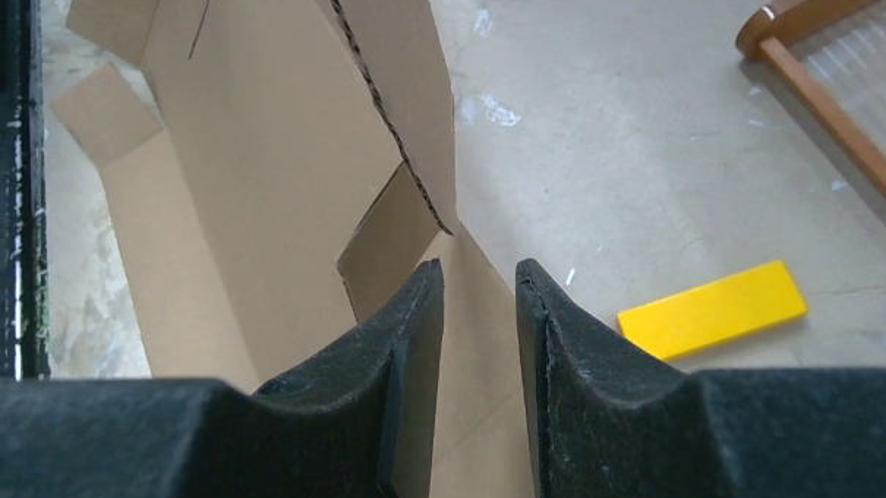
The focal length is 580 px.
Going by the picture, should the cardboard at (x=226, y=232) be shifted left or right to make it more off-centre?
left
If the gripper moved a little to the left in this view, would it get closer to the yellow block at (x=740, y=305)?
no
If the robot's leftward approach in the camera view was meant to end in line with the yellow block at (x=740, y=305), which error did it make, overshot or stopped short?
overshot
